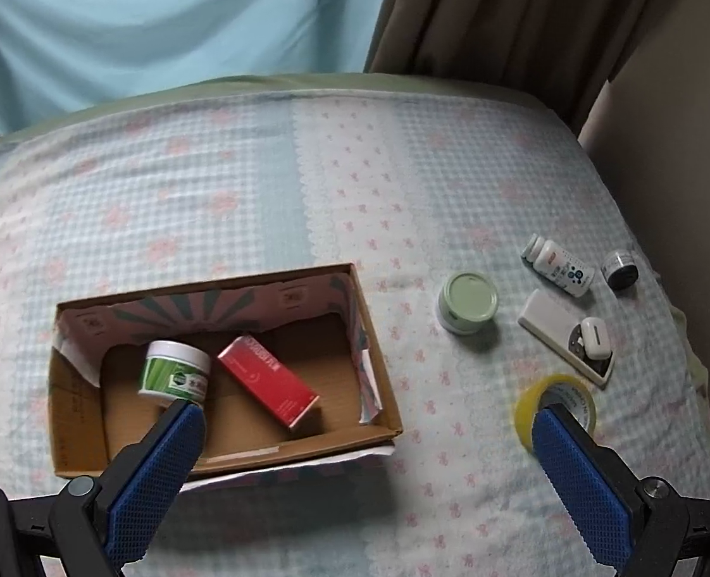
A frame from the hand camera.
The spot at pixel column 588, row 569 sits 12.3 inches from the camera.
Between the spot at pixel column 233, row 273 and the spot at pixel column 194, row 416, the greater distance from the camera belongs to the spot at pixel column 233, row 273.
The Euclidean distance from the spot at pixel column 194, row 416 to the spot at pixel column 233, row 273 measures 15.4 inches.
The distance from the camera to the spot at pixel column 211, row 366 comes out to 16.1 inches.
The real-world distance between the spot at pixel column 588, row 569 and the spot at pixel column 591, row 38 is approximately 41.3 inches.
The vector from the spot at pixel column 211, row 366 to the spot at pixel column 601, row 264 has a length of 23.5 inches.
